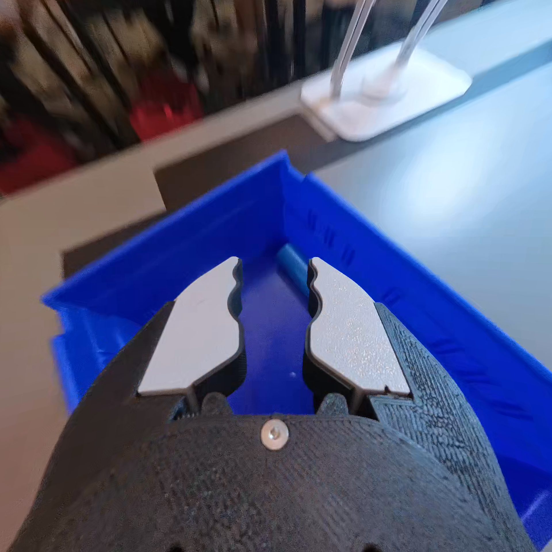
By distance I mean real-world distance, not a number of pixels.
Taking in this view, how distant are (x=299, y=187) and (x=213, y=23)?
299.7cm

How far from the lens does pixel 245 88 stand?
5.483 feet

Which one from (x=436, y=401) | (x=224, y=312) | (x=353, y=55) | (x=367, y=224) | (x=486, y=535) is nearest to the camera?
(x=486, y=535)

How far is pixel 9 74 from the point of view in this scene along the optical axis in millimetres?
1084

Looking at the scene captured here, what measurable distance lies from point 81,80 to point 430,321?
2.989 meters

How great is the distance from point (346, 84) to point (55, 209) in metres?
0.493

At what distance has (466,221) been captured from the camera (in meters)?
0.267

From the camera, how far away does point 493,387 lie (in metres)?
0.143

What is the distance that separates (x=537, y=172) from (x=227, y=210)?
37.9 cm

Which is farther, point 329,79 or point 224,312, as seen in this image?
point 329,79

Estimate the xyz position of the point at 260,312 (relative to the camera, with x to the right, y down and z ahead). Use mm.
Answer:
(-17, 39, 244)

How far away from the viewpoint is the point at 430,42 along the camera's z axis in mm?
421

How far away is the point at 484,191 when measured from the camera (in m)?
0.281

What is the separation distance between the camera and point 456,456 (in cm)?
5.0

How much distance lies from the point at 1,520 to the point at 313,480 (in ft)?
1.079

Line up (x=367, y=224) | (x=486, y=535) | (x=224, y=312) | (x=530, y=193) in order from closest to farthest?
(x=486, y=535)
(x=224, y=312)
(x=367, y=224)
(x=530, y=193)

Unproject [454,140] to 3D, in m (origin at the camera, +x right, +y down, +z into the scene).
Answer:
(0.246, -0.186, 0.319)

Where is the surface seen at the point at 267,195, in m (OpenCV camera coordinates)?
(-0.008, -0.075, 0.217)

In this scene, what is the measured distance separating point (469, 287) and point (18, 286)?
521mm

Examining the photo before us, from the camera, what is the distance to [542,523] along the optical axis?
130 mm

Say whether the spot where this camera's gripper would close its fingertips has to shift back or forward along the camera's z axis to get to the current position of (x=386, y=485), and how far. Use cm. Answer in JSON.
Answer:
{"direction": "back", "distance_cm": 10.2}

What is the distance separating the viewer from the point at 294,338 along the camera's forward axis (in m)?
0.231

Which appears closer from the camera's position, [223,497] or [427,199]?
[223,497]

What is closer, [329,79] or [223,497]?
[223,497]

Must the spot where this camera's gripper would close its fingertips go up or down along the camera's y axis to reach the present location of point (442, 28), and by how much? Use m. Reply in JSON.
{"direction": "up", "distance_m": 0.457}

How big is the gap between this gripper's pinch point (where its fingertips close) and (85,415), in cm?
10.8

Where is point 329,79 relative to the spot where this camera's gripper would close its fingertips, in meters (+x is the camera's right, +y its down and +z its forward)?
(0.092, -0.328, 0.253)
